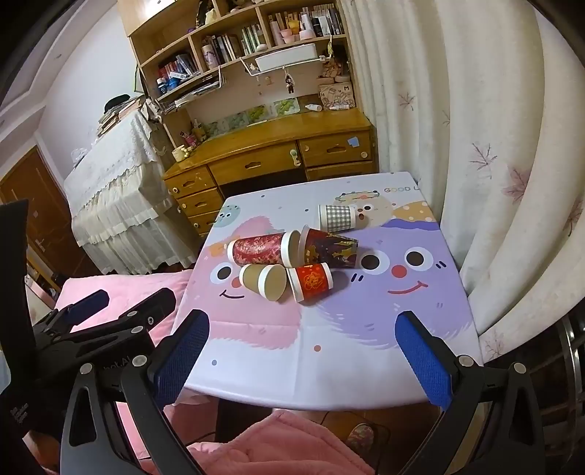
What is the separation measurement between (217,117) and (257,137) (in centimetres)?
88.1

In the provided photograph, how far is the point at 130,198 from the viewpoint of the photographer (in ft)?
4.968

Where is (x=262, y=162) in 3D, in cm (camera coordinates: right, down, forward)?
(-23.9, -59.0, 139.7)

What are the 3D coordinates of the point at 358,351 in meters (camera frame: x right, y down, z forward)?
(0.120, 0.202, 0.412)

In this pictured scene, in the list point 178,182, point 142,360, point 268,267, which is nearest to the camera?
point 142,360

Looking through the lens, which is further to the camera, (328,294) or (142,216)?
(142,216)

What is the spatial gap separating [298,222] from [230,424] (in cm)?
117.5

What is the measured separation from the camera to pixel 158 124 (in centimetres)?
152.5

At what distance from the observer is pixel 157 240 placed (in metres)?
1.867

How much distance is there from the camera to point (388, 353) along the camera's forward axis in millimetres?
391

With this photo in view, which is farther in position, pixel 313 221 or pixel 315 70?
pixel 315 70

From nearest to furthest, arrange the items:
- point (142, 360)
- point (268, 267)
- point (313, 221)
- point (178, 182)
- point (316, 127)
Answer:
point (142, 360) → point (268, 267) → point (313, 221) → point (316, 127) → point (178, 182)

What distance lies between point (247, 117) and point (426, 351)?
91.62 inches

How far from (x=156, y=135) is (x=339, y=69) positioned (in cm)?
168.4

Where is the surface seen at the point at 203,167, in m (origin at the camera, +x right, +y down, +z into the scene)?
(-0.688, -0.608, 1.452)

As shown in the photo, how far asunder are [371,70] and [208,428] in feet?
6.020

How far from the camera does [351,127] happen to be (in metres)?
1.164

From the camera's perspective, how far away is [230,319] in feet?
1.760

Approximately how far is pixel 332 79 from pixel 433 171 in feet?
4.784

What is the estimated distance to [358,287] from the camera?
516 millimetres

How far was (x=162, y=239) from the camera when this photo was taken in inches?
72.57

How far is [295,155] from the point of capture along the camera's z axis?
4.405 feet

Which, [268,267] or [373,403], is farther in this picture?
[268,267]
